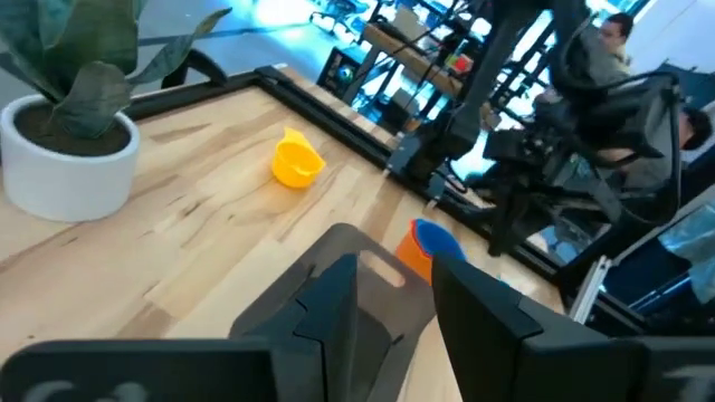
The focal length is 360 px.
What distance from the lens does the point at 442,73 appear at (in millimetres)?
2036

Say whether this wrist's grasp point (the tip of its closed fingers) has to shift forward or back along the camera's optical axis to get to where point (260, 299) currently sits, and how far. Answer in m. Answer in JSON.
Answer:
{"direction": "forward", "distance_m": 0.164}

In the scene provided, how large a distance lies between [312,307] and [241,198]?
42.1 cm

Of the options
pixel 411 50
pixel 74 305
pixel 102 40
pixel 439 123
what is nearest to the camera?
pixel 102 40

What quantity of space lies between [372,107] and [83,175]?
276.4 centimetres

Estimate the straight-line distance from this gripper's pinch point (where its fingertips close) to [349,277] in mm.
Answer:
27

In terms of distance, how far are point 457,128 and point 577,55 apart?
225mm

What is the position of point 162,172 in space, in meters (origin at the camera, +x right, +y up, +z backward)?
(-0.235, 0.039, -0.427)

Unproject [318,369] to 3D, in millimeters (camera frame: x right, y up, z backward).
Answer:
(-6, -25, -55)

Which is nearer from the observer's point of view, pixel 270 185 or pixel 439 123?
pixel 270 185

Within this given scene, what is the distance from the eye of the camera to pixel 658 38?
2.65 m

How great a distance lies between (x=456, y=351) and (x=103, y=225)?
1.212 ft

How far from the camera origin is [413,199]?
0.70 meters

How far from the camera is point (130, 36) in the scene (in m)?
0.24

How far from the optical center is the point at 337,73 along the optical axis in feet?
8.81

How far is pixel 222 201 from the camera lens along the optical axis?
0.44 m

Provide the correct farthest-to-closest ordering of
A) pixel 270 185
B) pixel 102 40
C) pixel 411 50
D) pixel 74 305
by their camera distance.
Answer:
pixel 411 50 → pixel 270 185 → pixel 74 305 → pixel 102 40

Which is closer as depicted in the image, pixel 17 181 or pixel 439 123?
pixel 17 181

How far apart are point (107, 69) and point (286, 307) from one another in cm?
24.3

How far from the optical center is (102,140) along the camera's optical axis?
1.055 feet

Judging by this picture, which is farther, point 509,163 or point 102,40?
point 509,163

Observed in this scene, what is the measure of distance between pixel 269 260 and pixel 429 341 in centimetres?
21.9

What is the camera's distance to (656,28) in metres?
2.65

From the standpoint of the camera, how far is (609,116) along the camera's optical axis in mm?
380

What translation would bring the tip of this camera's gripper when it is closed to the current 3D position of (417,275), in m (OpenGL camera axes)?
(0.050, -0.056, -0.278)

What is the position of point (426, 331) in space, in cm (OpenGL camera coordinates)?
(8.3, -15.9, -45.6)

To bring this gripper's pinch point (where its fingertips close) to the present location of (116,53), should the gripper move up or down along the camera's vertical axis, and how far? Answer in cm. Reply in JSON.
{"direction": "up", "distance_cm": 12.4}
